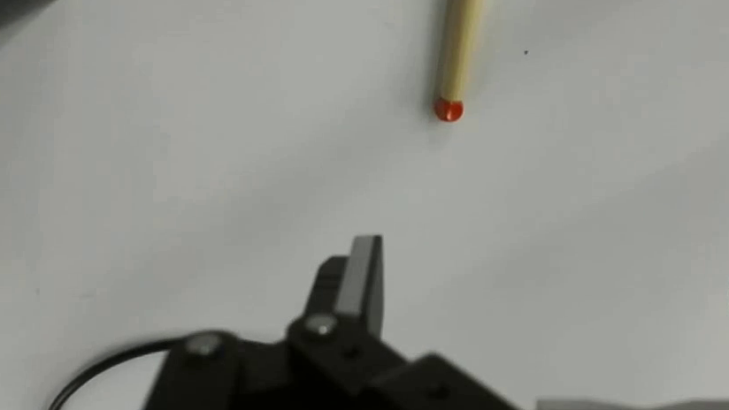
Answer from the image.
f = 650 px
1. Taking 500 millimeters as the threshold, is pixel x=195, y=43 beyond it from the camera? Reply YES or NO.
NO
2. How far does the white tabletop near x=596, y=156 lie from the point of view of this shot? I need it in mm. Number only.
333
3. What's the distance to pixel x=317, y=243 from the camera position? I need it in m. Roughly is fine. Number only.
0.38
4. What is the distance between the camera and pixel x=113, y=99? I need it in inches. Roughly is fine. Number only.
14
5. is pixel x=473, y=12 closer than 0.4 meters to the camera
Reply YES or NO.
YES
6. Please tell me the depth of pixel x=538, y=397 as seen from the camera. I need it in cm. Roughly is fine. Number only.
42
